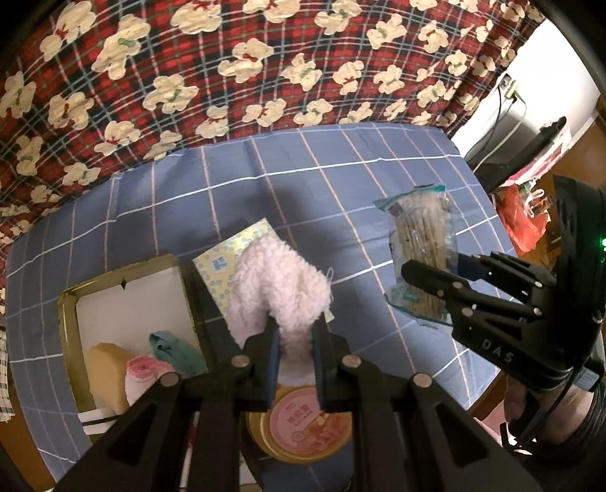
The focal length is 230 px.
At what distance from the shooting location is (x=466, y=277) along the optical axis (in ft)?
0.49

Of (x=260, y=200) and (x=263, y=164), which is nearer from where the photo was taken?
(x=260, y=200)

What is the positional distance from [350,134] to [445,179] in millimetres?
229

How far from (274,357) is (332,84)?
1.359 feet

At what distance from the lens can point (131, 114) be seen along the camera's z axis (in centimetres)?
20.5

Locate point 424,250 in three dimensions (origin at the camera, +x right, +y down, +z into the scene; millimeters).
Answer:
(94, -6, 151)

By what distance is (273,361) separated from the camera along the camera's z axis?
0.08 meters

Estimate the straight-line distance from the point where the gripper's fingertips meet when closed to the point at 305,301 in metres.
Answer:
0.02

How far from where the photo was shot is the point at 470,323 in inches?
3.50

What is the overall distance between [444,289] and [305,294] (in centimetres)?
9.0

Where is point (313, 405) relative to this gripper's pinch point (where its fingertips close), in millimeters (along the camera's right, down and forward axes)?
(17, 103, 54)

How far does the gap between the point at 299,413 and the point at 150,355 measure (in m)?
0.17

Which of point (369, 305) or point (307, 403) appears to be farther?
point (369, 305)

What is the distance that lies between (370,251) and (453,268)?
0.546 feet

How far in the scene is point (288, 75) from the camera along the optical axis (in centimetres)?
27.1

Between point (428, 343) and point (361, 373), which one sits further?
point (428, 343)

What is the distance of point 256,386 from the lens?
66 millimetres

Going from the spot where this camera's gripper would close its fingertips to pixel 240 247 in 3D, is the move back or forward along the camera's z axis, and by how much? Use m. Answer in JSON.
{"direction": "forward", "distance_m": 0.097}

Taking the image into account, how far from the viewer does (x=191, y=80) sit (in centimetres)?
20.9

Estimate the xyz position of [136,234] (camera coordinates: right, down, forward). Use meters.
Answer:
(-0.223, -0.033, 0.267)

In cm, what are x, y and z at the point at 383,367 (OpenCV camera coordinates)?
(11.1, 13.8, 25.4)

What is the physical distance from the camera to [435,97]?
36.6 cm

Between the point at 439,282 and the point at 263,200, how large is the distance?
250 mm

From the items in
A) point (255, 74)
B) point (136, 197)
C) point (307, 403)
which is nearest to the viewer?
point (307, 403)

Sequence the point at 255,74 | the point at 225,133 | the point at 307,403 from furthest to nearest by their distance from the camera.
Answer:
the point at 225,133 > the point at 255,74 > the point at 307,403

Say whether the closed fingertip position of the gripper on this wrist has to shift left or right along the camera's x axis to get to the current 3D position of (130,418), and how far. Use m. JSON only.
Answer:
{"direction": "left", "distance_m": 0.048}

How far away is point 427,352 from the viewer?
0.27 metres
